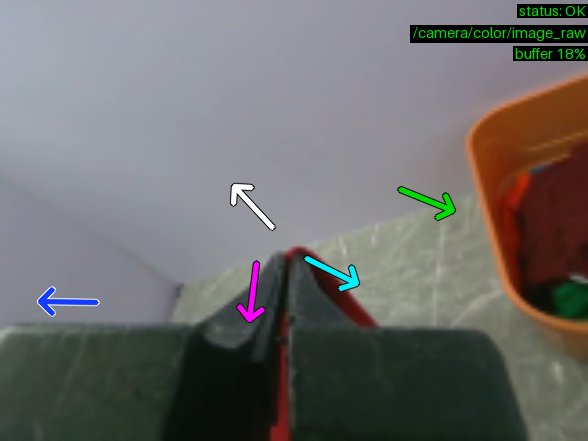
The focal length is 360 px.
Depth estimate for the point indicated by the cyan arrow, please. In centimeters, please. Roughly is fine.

It's about 74 cm away.

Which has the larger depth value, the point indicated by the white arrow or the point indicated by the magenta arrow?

That's the point indicated by the white arrow.

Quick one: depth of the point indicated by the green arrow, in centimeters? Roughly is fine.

Around 71 cm.

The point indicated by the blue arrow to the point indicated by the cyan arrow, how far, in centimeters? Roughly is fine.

Roughly 70 cm.

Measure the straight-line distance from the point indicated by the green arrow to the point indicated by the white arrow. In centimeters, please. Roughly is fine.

Best guess: 45 cm.

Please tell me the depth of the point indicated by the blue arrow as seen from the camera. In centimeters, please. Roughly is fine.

Close to 80 cm.

